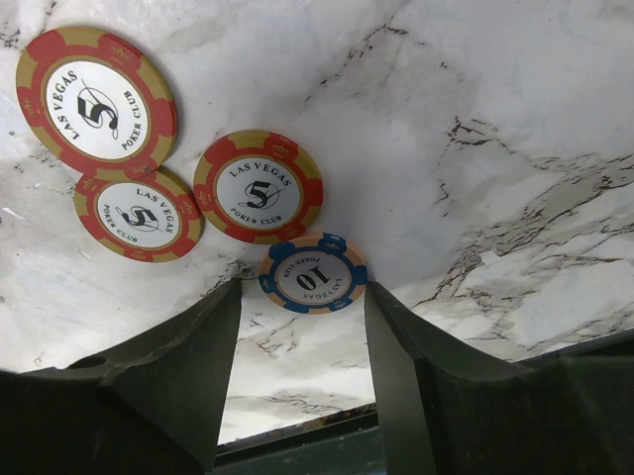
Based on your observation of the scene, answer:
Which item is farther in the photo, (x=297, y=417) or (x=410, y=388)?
(x=297, y=417)

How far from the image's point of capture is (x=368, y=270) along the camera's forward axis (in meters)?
0.144

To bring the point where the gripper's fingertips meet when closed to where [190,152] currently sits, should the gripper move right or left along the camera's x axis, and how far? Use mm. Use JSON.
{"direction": "left", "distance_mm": 32}

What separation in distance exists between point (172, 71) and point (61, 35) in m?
0.026

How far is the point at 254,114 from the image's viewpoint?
0.350 feet

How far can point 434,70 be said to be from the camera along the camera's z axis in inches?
3.90

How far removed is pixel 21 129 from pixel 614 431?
14.3 centimetres

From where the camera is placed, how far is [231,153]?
11.2 cm

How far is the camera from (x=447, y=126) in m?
0.108

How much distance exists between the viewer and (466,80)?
101 mm

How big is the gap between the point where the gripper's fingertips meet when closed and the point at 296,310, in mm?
11

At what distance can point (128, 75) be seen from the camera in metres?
0.097

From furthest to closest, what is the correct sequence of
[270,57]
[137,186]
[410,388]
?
[137,186] → [270,57] → [410,388]

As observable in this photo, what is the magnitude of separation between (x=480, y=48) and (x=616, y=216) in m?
0.078

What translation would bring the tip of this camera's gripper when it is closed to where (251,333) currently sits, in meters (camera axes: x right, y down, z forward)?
(-0.023, 0.021, 0.020)

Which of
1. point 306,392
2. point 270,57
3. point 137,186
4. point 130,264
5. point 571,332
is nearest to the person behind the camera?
point 270,57

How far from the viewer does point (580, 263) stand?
0.465ft

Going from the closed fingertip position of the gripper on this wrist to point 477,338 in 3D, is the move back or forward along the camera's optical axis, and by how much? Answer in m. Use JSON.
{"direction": "forward", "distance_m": 0.022}

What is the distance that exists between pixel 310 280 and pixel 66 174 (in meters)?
0.087

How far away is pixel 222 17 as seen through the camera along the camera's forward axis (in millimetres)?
92

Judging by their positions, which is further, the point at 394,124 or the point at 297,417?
the point at 297,417

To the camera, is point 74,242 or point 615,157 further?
point 74,242

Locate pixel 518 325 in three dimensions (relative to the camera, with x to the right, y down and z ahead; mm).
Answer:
(85, 35, 165)

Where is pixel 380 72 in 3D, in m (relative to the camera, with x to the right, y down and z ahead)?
(0.016, -0.044, 0.100)

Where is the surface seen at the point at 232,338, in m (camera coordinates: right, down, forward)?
(-0.031, 0.034, 0.136)

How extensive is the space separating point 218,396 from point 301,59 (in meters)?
0.098

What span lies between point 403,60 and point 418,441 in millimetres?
87
